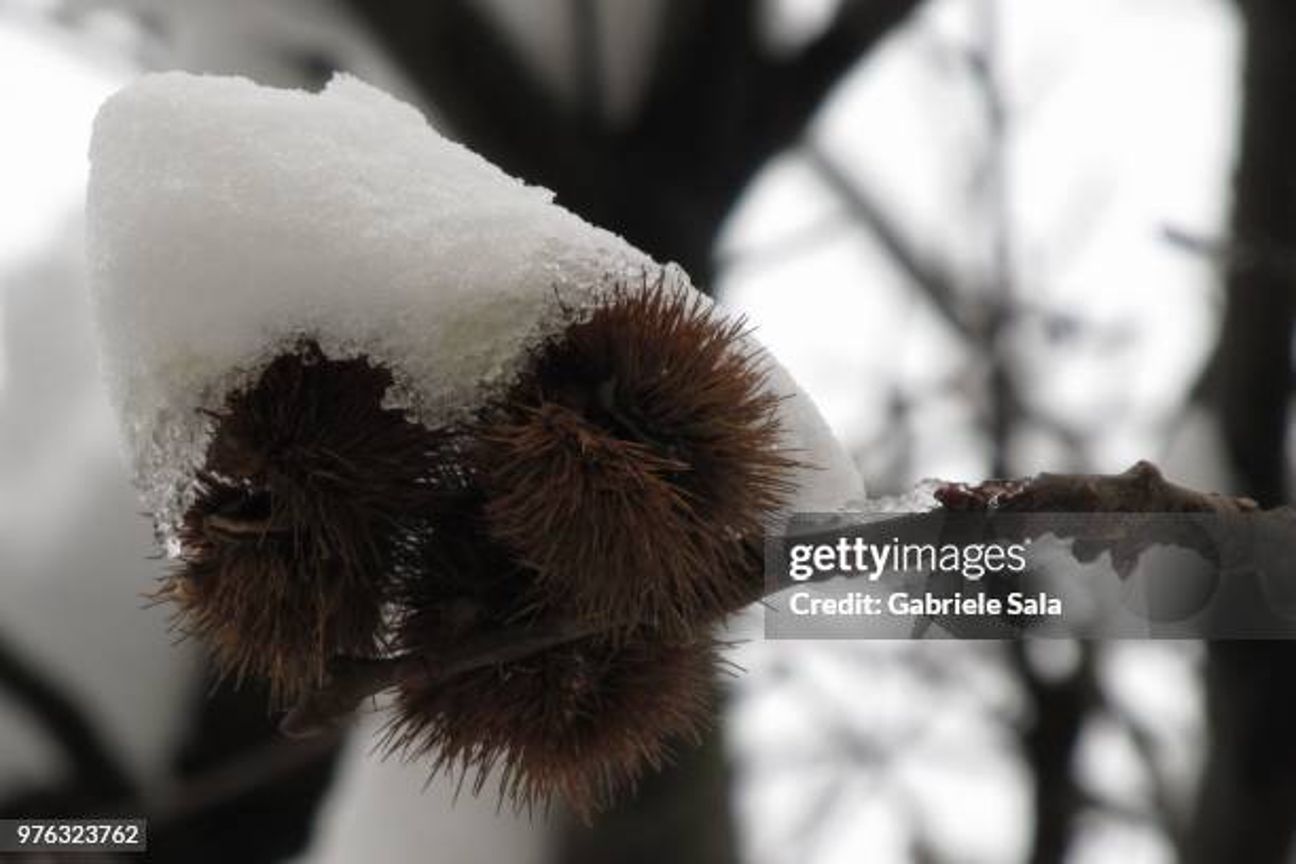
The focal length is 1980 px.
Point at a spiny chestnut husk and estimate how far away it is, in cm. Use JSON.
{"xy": [303, 522], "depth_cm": 35.6}
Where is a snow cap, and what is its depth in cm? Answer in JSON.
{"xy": [329, 263], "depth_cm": 35.1}
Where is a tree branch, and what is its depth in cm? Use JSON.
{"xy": [560, 632], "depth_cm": 36.3}
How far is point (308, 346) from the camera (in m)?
0.35
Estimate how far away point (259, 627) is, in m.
0.36
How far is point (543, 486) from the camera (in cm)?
34.7
